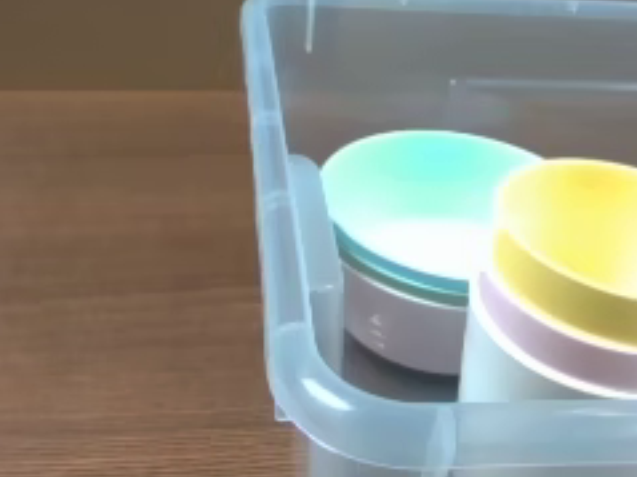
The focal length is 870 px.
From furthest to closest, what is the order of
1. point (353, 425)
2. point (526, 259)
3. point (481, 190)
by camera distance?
point (481, 190)
point (526, 259)
point (353, 425)

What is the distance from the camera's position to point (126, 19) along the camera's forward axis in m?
0.583

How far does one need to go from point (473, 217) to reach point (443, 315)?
64mm

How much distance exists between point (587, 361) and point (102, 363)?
210 millimetres

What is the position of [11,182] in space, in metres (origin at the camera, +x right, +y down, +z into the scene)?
(-0.176, -0.032, 0.491)

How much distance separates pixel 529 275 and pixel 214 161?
31.8 cm

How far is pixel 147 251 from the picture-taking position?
17.28 inches

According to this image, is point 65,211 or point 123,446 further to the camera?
point 65,211

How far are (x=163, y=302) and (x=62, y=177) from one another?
13.6 centimetres

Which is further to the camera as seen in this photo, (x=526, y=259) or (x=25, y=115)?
(x=25, y=115)

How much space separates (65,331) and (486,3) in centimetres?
23.8

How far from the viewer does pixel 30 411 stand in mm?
339

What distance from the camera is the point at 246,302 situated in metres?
0.409

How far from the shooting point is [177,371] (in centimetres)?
36.5

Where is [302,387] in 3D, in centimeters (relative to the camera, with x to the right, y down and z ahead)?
(-0.3, 2.9, 16.8)

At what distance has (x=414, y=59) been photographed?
0.390 metres

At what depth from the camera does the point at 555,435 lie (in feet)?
0.532

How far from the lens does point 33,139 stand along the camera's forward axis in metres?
0.537

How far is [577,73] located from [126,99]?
0.314 m

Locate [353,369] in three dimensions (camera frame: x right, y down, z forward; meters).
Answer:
(0.014, 0.055, 0.364)

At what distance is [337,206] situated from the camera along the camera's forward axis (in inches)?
13.80

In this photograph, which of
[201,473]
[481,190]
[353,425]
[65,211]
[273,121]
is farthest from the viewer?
[65,211]

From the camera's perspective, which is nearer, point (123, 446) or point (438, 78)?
point (123, 446)
